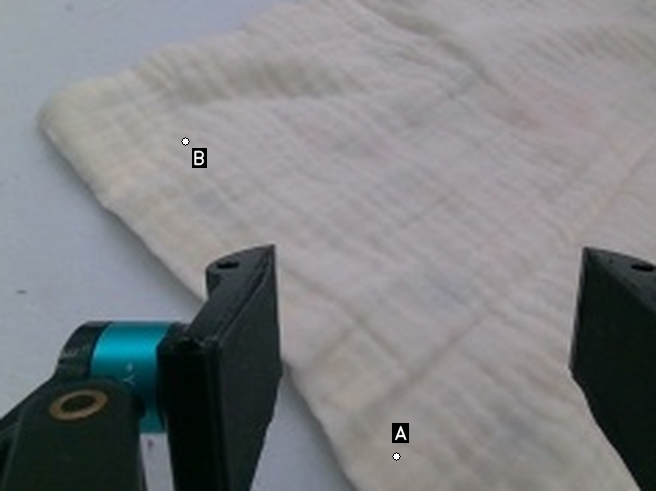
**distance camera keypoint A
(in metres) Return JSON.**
{"answer_m": 0.148}

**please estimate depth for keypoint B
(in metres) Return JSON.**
{"answer_m": 0.210}

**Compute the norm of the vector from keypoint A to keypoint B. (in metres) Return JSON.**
{"answer_m": 0.127}

